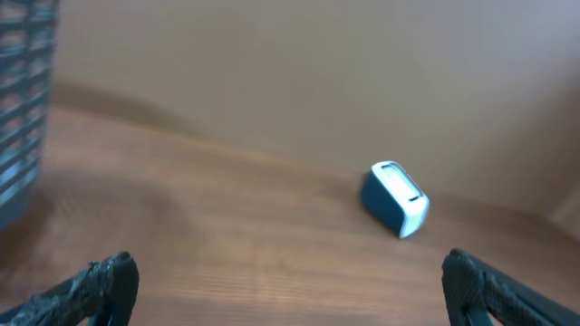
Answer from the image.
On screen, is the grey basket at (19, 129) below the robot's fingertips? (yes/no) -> No
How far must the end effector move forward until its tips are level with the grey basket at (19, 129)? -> 0.166 meters
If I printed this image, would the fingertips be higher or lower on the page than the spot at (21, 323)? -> Higher
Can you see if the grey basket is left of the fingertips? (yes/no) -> Yes
